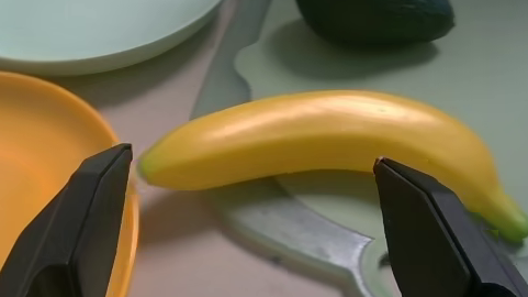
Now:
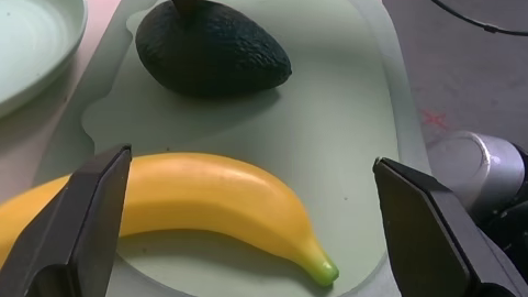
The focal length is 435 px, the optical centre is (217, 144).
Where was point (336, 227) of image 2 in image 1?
[516, 186]
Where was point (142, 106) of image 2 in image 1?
[290, 55]
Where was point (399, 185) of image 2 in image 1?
on the gripper
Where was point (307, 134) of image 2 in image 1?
[472, 92]
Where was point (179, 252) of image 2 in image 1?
[348, 194]
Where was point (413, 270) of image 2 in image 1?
on the gripper
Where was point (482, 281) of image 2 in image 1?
on the gripper
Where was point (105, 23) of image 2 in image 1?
out of view
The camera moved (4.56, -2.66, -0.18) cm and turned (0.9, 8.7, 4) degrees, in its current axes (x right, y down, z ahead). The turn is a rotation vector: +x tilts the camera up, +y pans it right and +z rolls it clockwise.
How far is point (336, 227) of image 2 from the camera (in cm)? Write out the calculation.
Same point in image 1: (516, 186)
Lens distortion: small
With the camera's turn undone = (516, 186) rotated by (-0.9, -8.7, -4) degrees = (430, 172)
Shift in x = 430 - 336 = 94 px
Pixels from centre = 430 - 217 = 213 px
Depth = (focal length * move right - pixels from centre * move ahead) / shift = (435 * 4.56 - 213 * (-0.18)) / 94 = (1983.6 - (-38.34)) / 94 = 2021.94 / 94 = 21.5 cm
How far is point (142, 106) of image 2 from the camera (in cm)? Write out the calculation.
Same point in image 1: (290, 55)
Lens distortion: small
With the camera's turn undone = (290, 55) rotated by (-0.9, -8.7, -4) degrees = (217, 61)
Shift in x = 217 - 142 = 75 px
Pixels from centre = 217 - 217 = 0 px
Depth = (focal length * move right - pixels from centre * move ahead) / shift = (435 * 4.56 - 0 * (-0.18)) / 75 = (1983.6 - 0) / 75 = 1983.6 / 75 = 26.4 cm
